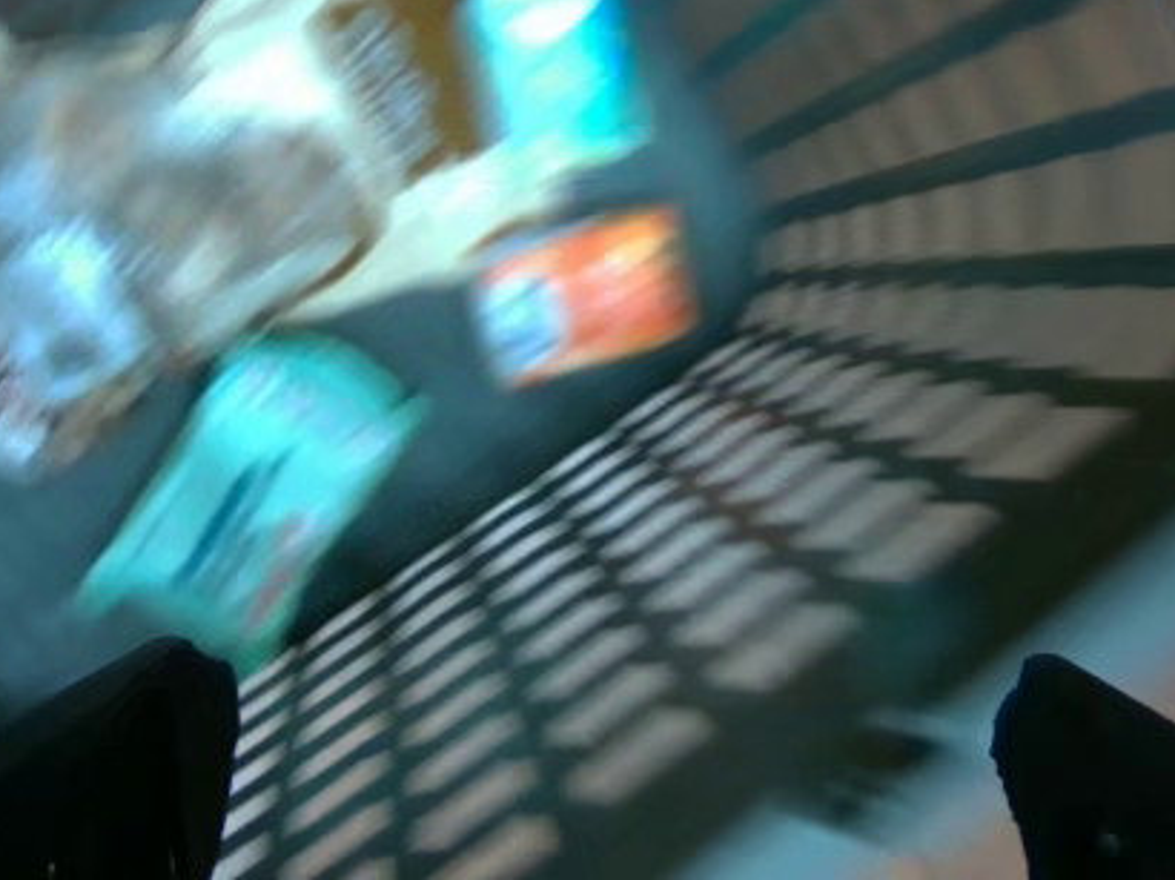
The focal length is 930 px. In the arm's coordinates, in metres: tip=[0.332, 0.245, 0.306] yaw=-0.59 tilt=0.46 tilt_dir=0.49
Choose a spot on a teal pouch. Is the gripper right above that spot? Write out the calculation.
Teal pouch: at (302, 425)
Where the gripper would land: (443, 416)
Error right in the image ≈ -0.051 m
Error up in the image ≈ -0.001 m
Image right, in the arm's axes = (cos(yaw), sin(yaw)) = (cos(-0.59), sin(-0.59)) = (0.831, -0.556)
Image up, in the arm's axes = (-sin(yaw), cos(yaw)) = (0.556, 0.831)
Move = error right × image right + error up × image up = -0.051 × (0.831, -0.556) + (-0.001) × (0.556, 0.831) = (-0.043, 0.028) m
Goal = tip + move = (0.332, 0.245) + (-0.043, 0.028) = (0.289, 0.273) m
Length of the move = √((-0.043)² + 0.028²) = 0.051 m
Lined up (within 0.02 m)? 0.051 ≥ 0.02, so no
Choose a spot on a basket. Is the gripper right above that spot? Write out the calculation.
Basket: at (703, 563)
Where the gripper would land: (443, 416)
Error right in the image ≈ 0.058 m
Error up in the image ≈ -0.024 m
Image right, in the arm's axes = (cos(yaw), sin(yaw)) = (cos(-0.59), sin(-0.59)) = (0.831, -0.556)
Image up, in the arm's axes = (-sin(yaw), cos(yaw)) = (0.556, 0.831)
Move = error right × image right + error up × image up = 0.058 × (0.831, -0.556) + (-0.024) × (0.556, 0.831) = (0.035, -0.052) m
Goal = tip + move = (0.332, 0.245) + (0.035, -0.052) = (0.367, 0.193) m
Length of the move = √(0.035² + (-0.052)²) = 0.063 m
Lined up (within 0.02 m)? 0.063 ≥ 0.02, so no
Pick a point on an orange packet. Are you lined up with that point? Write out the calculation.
Orange packet: at (583, 293)
Where the gripper would land: (443, 416)
Error right in the image ≈ 0.054 m
Error up in the image ≈ 0.049 m
Image right, in the arm's axes = (cos(yaw), sin(yaw)) = (cos(-0.59), sin(-0.59)) = (0.831, -0.556)
Image up, in the arm's axes = (-sin(yaw), cos(yaw)) = (0.556, 0.831)
Move = error right × image right + error up × image up = 0.054 × (0.831, -0.556) + 0.049 × (0.556, 0.831) = (0.072, 0.011) m
Goal = tip + move = (0.332, 0.245) + (0.072, 0.011) = (0.404, 0.256) m
Length of the move = √(0.072² + 0.011²) = 0.073 m
Lined up (within 0.02 m)? 0.073 ≥ 0.02, so no
